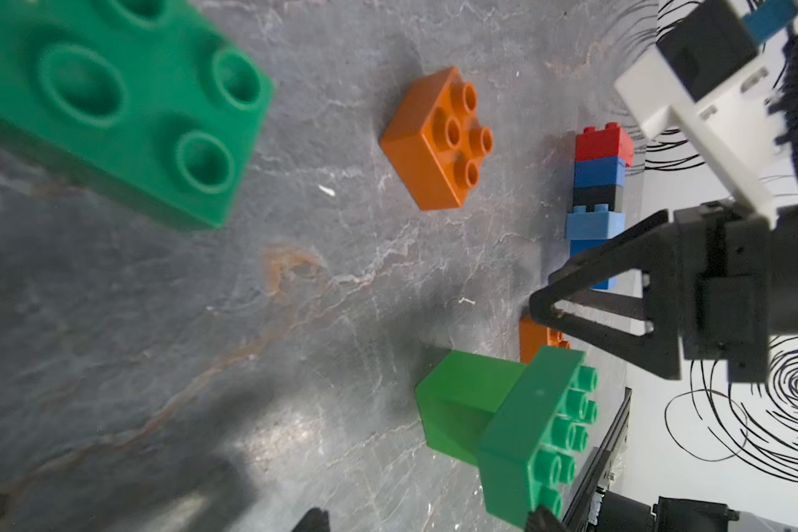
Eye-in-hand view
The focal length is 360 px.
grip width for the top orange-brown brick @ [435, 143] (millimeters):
36
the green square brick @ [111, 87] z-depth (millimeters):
51
